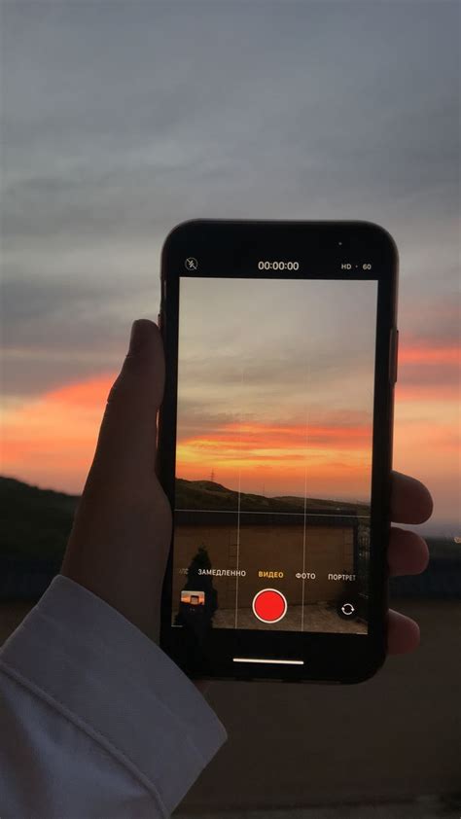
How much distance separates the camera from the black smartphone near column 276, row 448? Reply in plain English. I'd estimate 352mm.
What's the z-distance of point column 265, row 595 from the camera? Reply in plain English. 354mm.
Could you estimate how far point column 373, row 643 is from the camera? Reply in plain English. Approximately 352mm.
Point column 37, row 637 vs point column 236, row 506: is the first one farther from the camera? no
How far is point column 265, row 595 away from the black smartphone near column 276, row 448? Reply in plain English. Close to 48mm.
